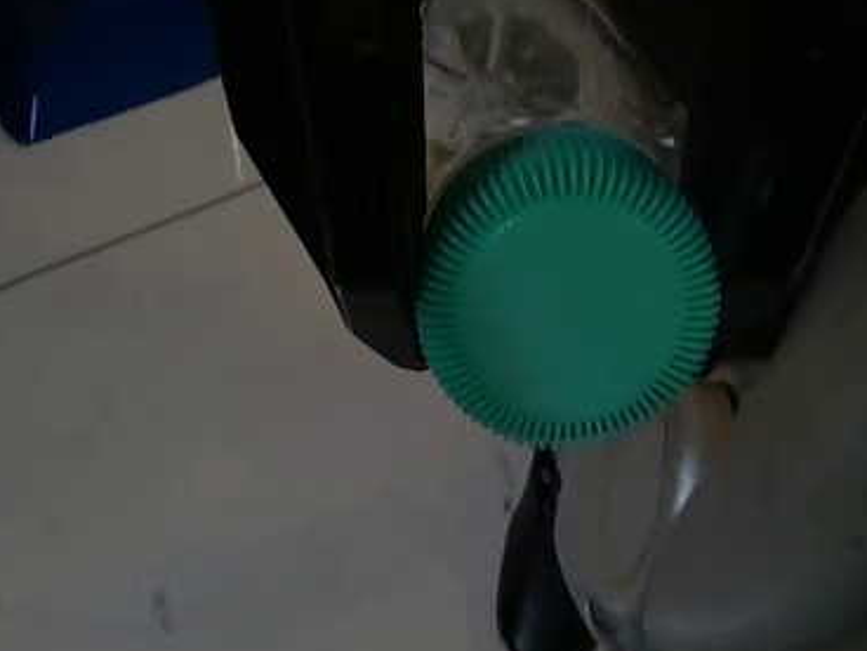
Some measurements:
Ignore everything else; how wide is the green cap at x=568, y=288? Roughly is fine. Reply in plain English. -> 28 mm or so.
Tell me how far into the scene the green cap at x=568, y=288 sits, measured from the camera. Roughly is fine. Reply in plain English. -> About 89 mm.
